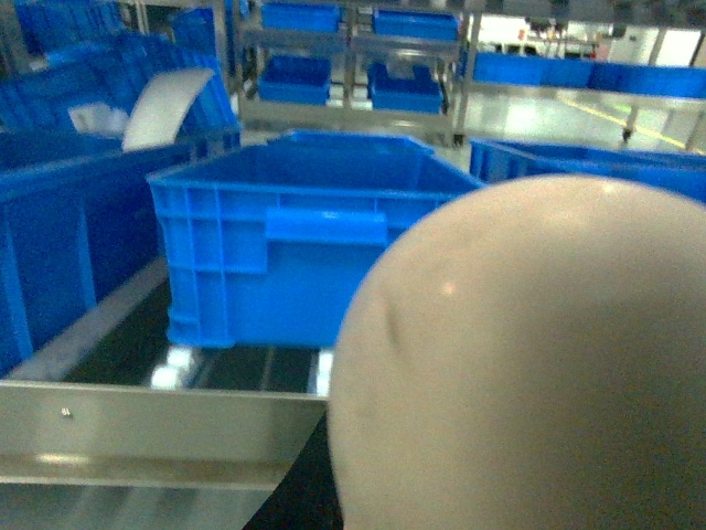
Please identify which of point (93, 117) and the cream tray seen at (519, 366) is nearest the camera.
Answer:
The cream tray seen at (519, 366).
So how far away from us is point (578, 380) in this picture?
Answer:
58 mm.
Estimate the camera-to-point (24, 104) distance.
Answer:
699 mm.
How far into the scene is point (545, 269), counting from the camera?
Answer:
63 mm.
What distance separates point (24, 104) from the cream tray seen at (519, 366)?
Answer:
900 mm.
